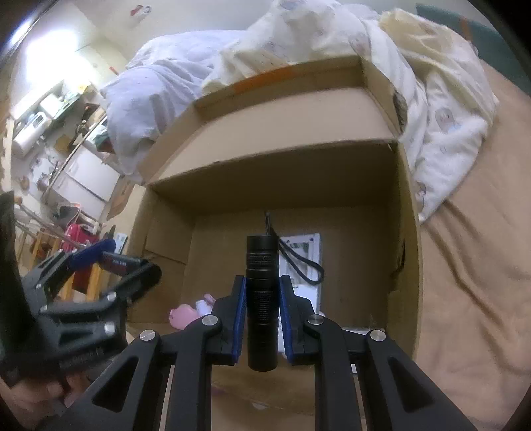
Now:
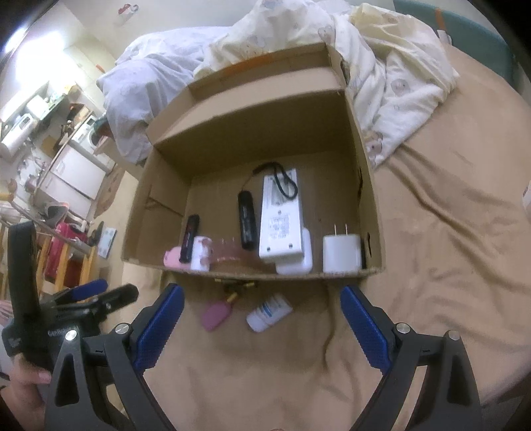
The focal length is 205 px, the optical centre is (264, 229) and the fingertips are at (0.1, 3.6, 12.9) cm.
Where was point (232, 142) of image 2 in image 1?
[241, 188]
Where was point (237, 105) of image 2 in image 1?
[249, 146]
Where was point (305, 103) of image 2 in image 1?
[340, 152]
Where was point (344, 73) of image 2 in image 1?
[399, 114]
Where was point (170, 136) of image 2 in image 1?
[166, 178]
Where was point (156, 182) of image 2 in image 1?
[153, 228]
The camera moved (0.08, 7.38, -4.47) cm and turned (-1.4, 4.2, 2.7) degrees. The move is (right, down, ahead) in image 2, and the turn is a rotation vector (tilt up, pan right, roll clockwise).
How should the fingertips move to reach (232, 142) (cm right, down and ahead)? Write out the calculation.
Match in image 1: (241, 188)
Lens distortion: too large to triangulate
Depth by eye ≈ 26.3 cm
Right of the camera ≈ -4.5 cm
Down from the camera ≈ -12.1 cm
Offset = (right, down, depth) − fingertips = (-4.5, -12.1, 26.3) − (0.1, 3.6, 12.9) = (-4.6, -15.7, 13.4) cm
If I closed now, would that point be between the fingertips? no
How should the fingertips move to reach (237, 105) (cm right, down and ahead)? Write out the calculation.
Match in image 1: (249, 146)
Lens distortion: too large to triangulate
Depth by eye ≈ 21.8 cm
Right of the camera ≈ -3.3 cm
Down from the camera ≈ -15.4 cm
Offset = (right, down, depth) − fingertips = (-3.3, -15.4, 21.8) − (0.1, 3.6, 12.9) = (-3.4, -19.0, 8.9) cm
If I closed now, would that point be between the fingertips? no
